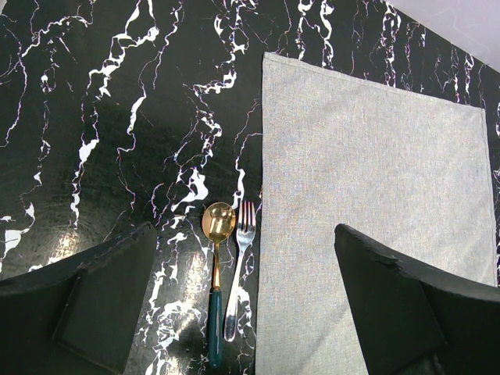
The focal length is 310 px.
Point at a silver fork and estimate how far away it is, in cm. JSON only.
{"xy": [245, 230], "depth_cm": 37.4}
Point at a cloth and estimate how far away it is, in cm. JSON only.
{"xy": [384, 160], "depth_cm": 48.9}
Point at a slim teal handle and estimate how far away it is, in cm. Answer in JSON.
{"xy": [216, 340], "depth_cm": 34.4}
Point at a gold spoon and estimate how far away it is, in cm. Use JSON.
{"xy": [219, 216], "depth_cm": 34.9}
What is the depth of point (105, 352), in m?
0.096
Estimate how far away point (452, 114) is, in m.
0.572
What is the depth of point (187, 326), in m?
0.341
